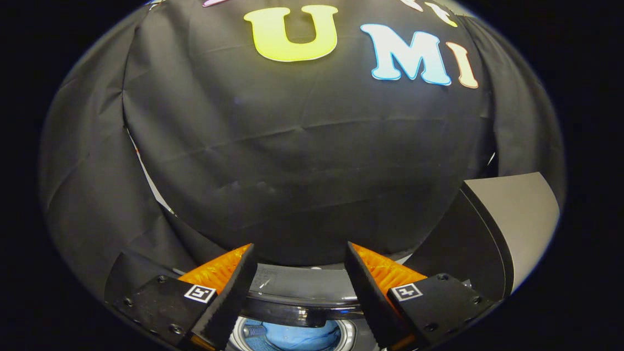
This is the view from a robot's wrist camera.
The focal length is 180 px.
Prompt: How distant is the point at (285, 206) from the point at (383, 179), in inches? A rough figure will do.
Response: About 17 in.

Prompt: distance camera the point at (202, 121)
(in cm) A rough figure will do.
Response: About 50 cm.

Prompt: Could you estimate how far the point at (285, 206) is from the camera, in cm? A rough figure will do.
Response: About 75 cm.

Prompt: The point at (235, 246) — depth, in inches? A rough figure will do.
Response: About 30 in.

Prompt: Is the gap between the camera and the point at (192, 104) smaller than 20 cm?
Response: No.

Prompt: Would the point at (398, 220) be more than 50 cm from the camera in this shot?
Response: Yes.

